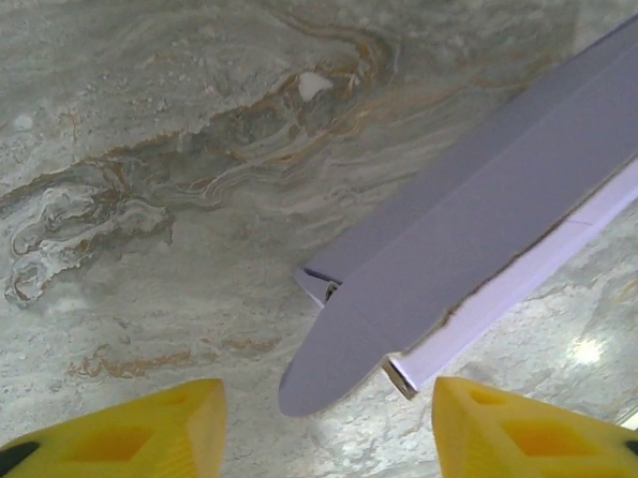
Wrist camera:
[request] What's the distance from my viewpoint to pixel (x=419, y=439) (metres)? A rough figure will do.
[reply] 0.26 m.
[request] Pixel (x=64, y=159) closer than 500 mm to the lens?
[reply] yes
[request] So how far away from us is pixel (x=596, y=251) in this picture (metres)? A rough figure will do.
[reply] Close to 0.28 m.
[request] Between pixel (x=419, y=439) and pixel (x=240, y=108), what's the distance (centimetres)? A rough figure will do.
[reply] Roughly 24 cm in a straight line.
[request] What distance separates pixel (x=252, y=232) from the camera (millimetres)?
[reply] 262 mm.
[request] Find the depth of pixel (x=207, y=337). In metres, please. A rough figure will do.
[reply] The depth is 0.25 m.
